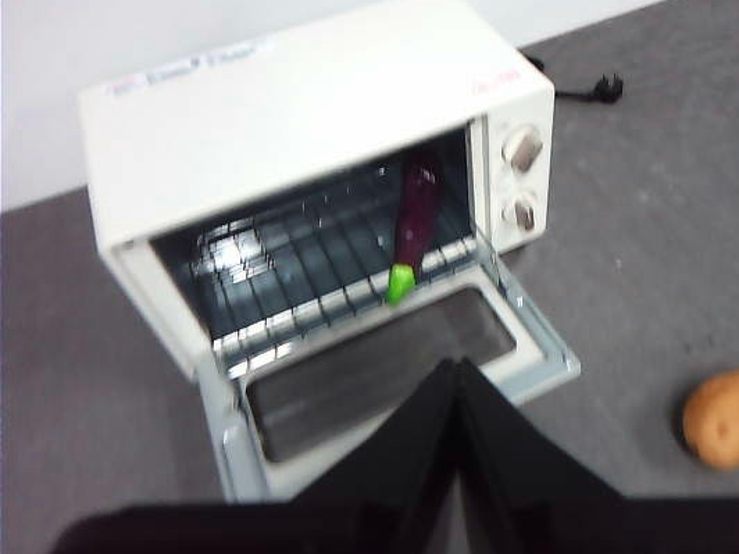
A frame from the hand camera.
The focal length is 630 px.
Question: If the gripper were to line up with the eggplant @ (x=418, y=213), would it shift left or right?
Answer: left

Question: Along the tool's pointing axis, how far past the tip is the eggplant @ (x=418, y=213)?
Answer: 16.7 in

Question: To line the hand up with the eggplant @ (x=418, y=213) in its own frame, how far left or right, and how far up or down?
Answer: left 1.3 in, down 3.5 in

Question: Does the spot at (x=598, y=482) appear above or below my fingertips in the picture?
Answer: below

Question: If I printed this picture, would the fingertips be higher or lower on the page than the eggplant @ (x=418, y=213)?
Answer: lower

